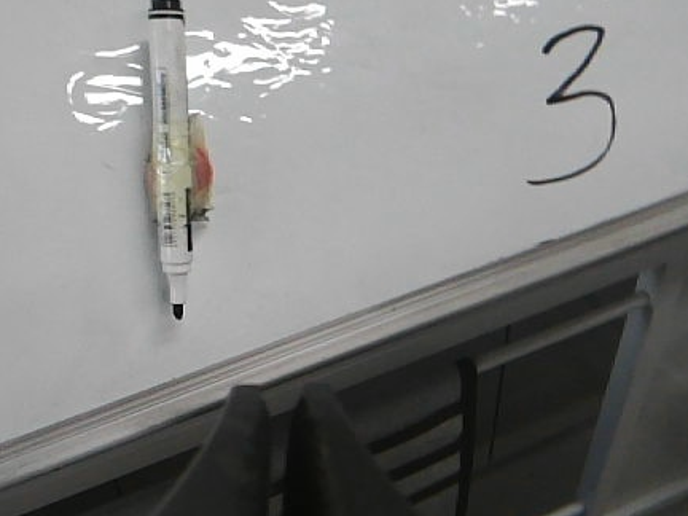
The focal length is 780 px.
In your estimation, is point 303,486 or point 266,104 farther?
point 266,104

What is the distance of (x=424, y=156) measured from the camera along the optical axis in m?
0.392

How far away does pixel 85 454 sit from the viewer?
1.153ft

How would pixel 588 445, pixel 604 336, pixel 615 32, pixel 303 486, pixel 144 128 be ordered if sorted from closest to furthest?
pixel 303 486, pixel 144 128, pixel 615 32, pixel 604 336, pixel 588 445

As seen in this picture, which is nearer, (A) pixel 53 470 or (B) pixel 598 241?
(A) pixel 53 470

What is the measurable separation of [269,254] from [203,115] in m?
0.072

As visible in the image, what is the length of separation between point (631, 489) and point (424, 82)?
0.527 m

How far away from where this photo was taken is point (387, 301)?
0.398 m

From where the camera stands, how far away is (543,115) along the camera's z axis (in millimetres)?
412

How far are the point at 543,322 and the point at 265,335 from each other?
8.82 inches

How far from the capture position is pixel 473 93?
397mm

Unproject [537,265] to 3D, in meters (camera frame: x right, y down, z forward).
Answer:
(0.101, 0.003, 0.422)

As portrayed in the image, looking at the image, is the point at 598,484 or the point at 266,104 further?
the point at 598,484

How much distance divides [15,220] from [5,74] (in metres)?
0.062

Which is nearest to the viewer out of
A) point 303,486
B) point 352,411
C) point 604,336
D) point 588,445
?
point 303,486

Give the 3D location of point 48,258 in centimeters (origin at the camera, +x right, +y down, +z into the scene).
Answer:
(-12.9, 0.0, 33.5)

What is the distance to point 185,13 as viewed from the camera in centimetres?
34.1

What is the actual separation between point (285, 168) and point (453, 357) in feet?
0.650

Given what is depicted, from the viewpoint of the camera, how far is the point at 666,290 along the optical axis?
55.3 centimetres

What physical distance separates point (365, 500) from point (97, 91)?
28.9 cm

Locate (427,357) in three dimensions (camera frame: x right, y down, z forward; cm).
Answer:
(5.1, 6.1, 49.5)

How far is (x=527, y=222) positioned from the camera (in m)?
0.419

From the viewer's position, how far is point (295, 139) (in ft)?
1.206
